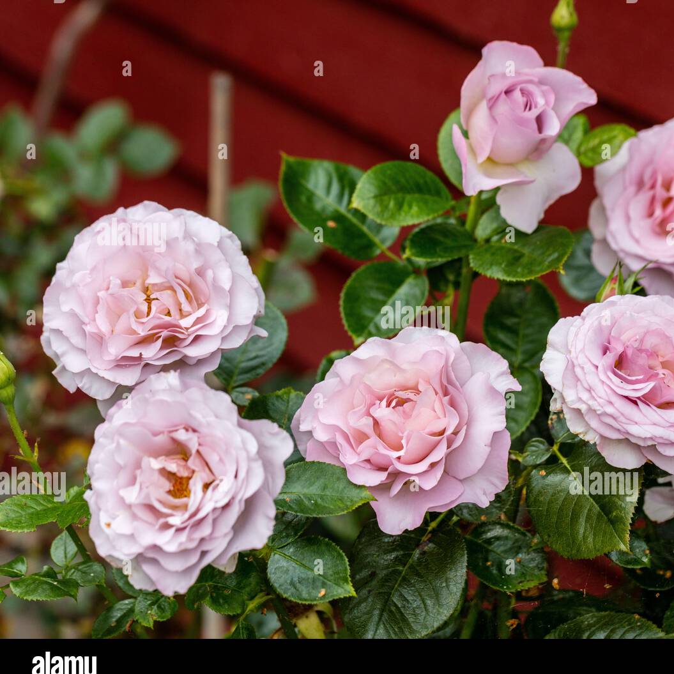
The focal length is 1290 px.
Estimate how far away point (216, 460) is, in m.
0.45
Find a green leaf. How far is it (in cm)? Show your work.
Location: (404, 582)
Edge pixels: (346, 627), (461, 538)
Span in pixels = √((461 - 346)² + (627 - 538)²) = 145 px
Real span ≈ 5.5 cm
Depth = focal length × real span / span in pixels = 1290 × 5.5 / 145 = 48.9 cm
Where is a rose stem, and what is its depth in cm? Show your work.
Location: (467, 271)
Edge pixels: (460, 340), (476, 193)
Span in pixels = √((476 - 460)² + (340 - 193)²) = 148 px
Real span ≈ 6.5 cm
Depth = focal length × real span / span in pixels = 1290 × 6.5 / 148 = 56.7 cm
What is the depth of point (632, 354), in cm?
47.0
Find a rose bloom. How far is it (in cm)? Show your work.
Location: (413, 424)
Edge pixels: (295, 419), (504, 427)
Span in pixels = √((504 - 295)² + (427 - 419)²) = 209 px
Real span ≈ 7.6 cm
Depth = focal length × real span / span in pixels = 1290 × 7.6 / 209 = 46.9 cm
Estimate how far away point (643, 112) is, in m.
0.83
